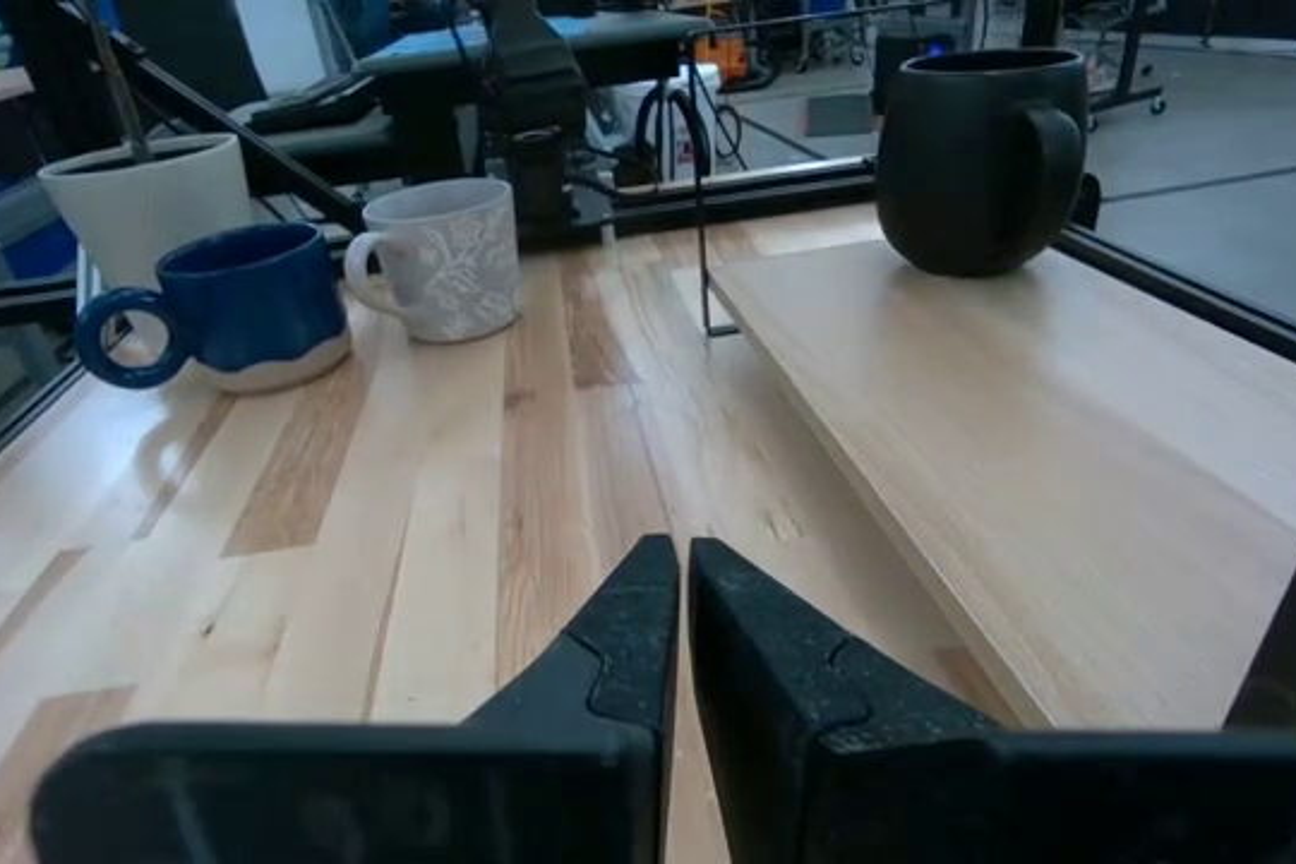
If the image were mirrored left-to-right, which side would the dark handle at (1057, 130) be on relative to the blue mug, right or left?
left

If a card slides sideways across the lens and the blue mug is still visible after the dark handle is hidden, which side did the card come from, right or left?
right

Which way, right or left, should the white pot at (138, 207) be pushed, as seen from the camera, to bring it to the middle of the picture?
right

